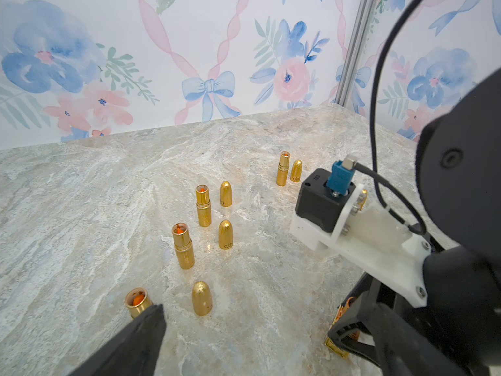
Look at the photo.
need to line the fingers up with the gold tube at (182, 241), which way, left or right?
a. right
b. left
b
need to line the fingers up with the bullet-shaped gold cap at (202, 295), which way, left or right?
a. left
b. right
a
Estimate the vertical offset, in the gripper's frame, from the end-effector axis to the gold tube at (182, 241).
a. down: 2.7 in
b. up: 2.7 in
a
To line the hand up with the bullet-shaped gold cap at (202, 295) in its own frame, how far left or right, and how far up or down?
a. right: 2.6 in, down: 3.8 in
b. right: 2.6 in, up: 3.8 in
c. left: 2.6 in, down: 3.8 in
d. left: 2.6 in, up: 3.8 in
c
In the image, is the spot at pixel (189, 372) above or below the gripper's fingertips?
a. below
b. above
a
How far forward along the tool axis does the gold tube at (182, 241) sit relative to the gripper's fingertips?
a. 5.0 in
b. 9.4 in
a
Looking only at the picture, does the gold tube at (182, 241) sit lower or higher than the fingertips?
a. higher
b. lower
a
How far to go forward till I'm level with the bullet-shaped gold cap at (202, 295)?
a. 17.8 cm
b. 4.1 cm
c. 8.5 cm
c
